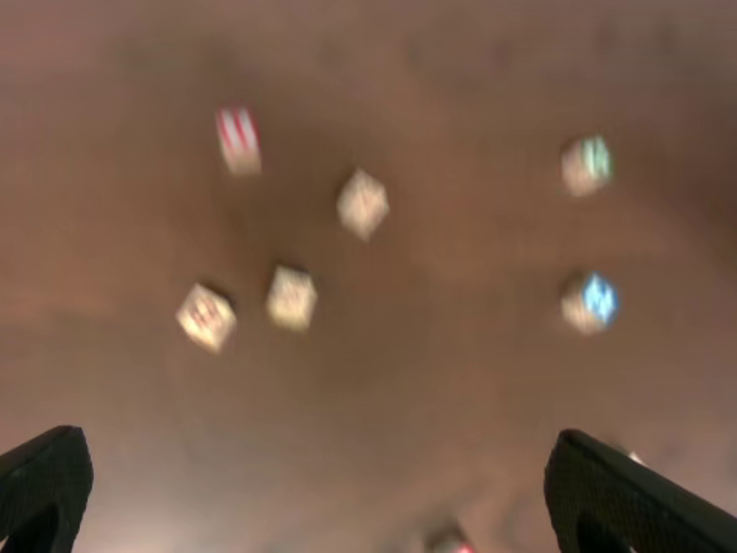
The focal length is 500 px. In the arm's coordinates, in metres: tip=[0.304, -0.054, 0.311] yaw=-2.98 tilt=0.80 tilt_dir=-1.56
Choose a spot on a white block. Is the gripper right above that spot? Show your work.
White block: pixel (363, 201)
Spot straight below the gripper: (246, 447)
Offset right in the picture ≈ 0.087 m
Offset up in the picture ≈ 0.203 m
Picture right, in the arm's axes = (cos(yaw), sin(yaw)) = (cos(-2.98), sin(-2.98)) = (-0.987, -0.161)
Picture up, in the arm's axes = (-sin(yaw), cos(yaw)) = (0.161, -0.987)
Move = offset right * picture right + offset up * picture up = 0.087 * (-0.987, -0.161) + 0.203 * (0.161, -0.987) = (-0.053, -0.214) m
Target = tip + move = (0.304, -0.054) + (-0.053, -0.214) = (0.251, -0.268) m
Length of the move = sqrt((-0.053)^2 + (-0.214)^2) = 0.220 m
Lined up (within 0.02 m)? 0.220 >= 0.02, so no
